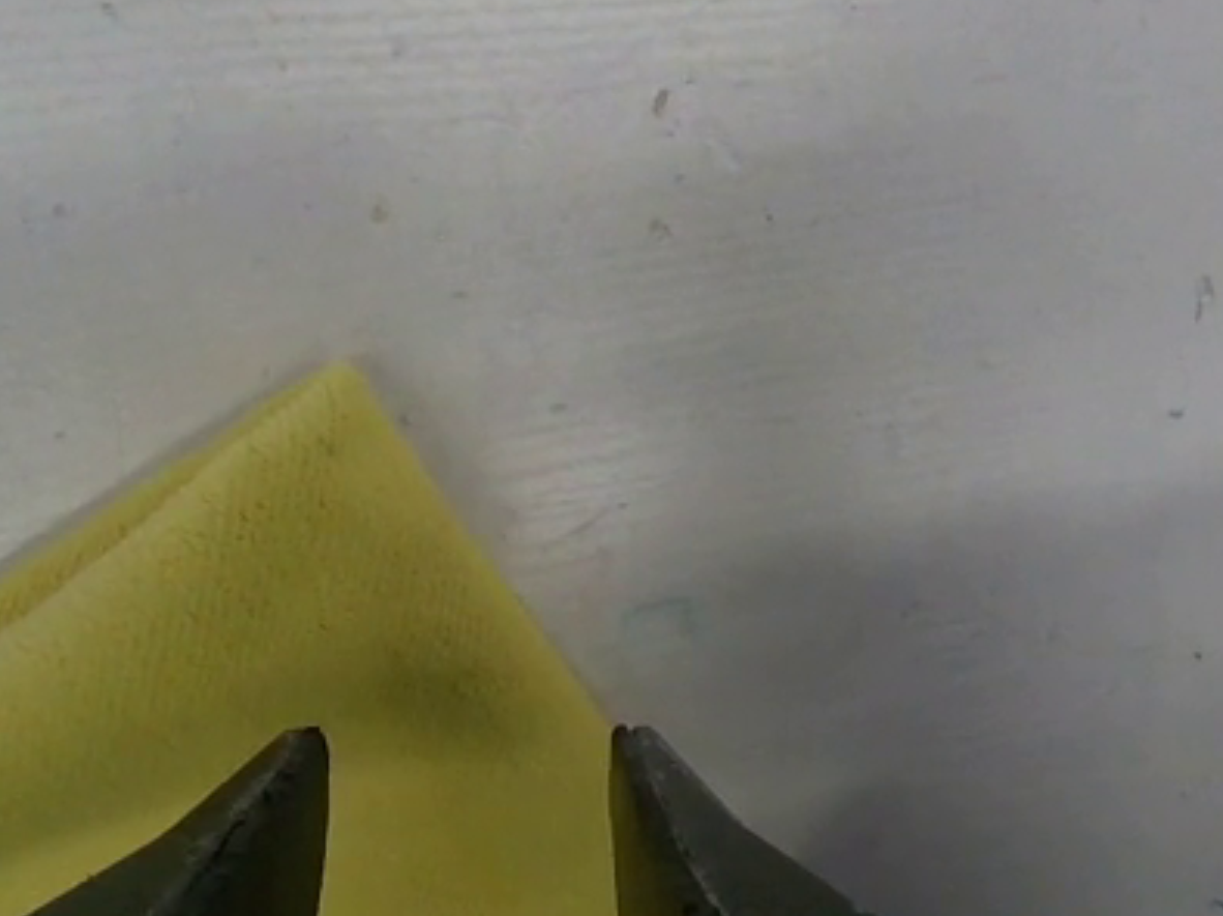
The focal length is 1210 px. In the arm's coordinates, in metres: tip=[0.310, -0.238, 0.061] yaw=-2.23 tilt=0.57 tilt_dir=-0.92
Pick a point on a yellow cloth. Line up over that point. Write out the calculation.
Yellow cloth: at (287, 579)
Spot straight below the gripper: (438, 626)
Gap right in the image ~ -0.022 m
Gap up in the image ~ 0.009 m
Image right, in the arm's axes = (cos(yaw), sin(yaw)) = (cos(-2.23), sin(-2.23)) = (-0.612, -0.790)
Image up, in the arm's axes = (-sin(yaw), cos(yaw)) = (0.790, -0.612)
Move = gap right * image right + gap up * image up = -0.022 * (-0.612, -0.790) + 0.009 * (0.790, -0.612) = (0.021, 0.012) m
Goal = tip + move = (0.310, -0.238) + (0.021, 0.012) = (0.331, -0.226) m
Length of the move = sqrt(0.021**2 + 0.012**2) = 0.024 m
Lined up before the move (within 0.02 m)? 0.024 >= 0.02, so no
